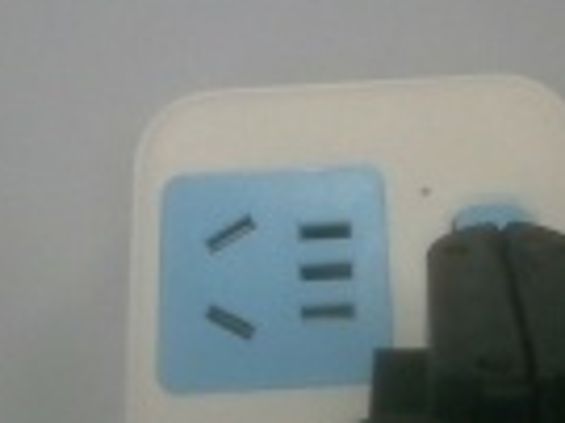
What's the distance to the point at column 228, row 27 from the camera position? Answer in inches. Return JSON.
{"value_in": 7.3}

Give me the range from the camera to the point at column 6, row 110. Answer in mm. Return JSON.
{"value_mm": 185}

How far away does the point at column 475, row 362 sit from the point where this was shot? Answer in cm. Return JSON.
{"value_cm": 8.2}

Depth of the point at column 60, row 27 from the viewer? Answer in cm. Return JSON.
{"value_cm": 19.0}

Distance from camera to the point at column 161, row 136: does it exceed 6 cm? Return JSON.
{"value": true}

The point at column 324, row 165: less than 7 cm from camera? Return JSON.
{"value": false}

